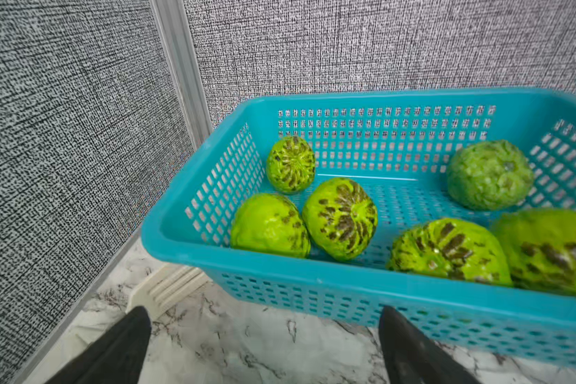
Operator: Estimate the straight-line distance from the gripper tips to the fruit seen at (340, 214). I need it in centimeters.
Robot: The fingertips are 13.0cm from the fruit seen at (340, 214).
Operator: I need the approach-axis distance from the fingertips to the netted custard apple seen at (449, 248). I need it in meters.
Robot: That'd be 0.059m.
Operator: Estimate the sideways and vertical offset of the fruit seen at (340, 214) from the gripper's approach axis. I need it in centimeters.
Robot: The in-plane displacement from the gripper axis to the fruit seen at (340, 214) amounts to 7.0cm right and 2.4cm down.
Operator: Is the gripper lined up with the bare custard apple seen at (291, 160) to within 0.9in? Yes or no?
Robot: no
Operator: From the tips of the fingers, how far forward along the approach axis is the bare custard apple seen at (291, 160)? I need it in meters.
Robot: Something like 0.202m.
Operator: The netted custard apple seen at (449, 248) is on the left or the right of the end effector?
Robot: Pretty sure it's right.
